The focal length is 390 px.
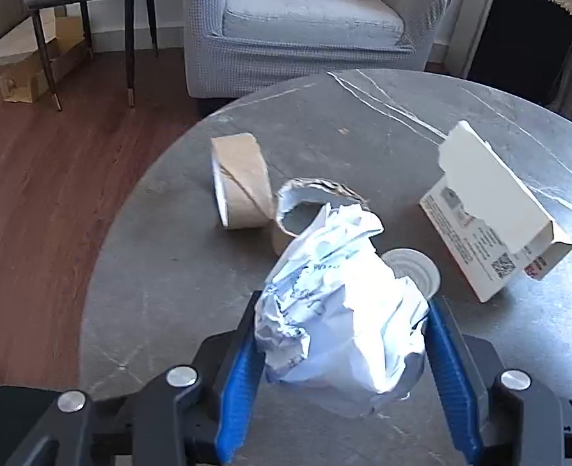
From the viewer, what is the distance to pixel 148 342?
0.160 metres

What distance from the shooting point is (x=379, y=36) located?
0.910 meters

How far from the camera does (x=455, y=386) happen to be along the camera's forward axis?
3.12 inches

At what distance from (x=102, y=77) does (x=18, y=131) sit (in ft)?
1.313

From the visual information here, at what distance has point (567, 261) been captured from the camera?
198 mm

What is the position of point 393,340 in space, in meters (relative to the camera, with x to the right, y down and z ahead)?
(0.026, 0.027, 0.092)

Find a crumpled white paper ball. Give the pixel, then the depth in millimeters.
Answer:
(344, 309), 91 millimeters

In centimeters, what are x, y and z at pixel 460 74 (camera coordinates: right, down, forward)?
(70.3, -64.9, 139.8)

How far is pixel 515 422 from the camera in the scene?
0.202 feet

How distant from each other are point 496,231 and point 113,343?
175 mm

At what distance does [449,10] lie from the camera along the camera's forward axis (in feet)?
4.517

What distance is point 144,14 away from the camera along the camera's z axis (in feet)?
4.426

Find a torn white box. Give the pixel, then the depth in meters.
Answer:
(490, 220), 0.157 meters

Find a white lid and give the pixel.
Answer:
[412, 268]

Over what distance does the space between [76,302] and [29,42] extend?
1.663 m

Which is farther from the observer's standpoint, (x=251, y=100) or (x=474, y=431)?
(x=251, y=100)

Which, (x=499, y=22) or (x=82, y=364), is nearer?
(x=82, y=364)

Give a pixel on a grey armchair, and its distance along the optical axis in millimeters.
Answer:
[314,23], 879 millimeters

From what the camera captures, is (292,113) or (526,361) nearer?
(526,361)

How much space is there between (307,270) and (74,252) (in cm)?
86.6

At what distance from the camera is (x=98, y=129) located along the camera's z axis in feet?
3.607
